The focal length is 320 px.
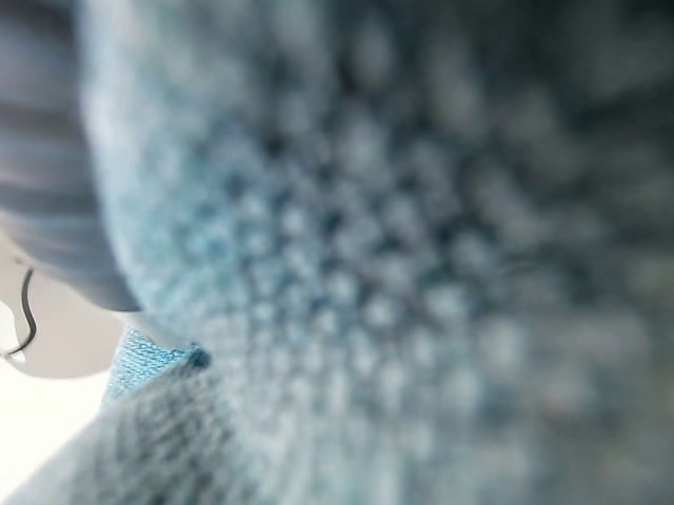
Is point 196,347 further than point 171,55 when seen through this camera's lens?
Yes

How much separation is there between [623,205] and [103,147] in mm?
70

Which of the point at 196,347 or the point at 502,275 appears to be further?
the point at 196,347

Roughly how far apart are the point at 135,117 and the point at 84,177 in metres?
0.014

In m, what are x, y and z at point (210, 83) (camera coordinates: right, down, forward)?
(-0.016, -0.024, 0.043)

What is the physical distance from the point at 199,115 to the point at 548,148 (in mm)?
48

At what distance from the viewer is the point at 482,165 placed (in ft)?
0.147

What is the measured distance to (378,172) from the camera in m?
0.048

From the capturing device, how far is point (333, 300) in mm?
53

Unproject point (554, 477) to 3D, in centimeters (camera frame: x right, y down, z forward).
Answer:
(2.8, 2.6, 3.9)

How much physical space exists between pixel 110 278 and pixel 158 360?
29 mm

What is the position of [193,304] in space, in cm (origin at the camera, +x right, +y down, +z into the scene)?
(-2.7, 0.8, 6.4)

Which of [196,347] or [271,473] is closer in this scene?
[271,473]

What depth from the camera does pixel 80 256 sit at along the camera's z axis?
6.6cm

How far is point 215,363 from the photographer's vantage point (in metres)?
0.063

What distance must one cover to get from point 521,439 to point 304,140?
5.0 centimetres

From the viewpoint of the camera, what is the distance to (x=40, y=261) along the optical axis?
0.224ft

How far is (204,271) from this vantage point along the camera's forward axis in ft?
0.196

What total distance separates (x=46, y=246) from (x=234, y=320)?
41 mm

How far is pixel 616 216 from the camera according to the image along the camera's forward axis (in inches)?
1.55

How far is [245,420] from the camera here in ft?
0.186
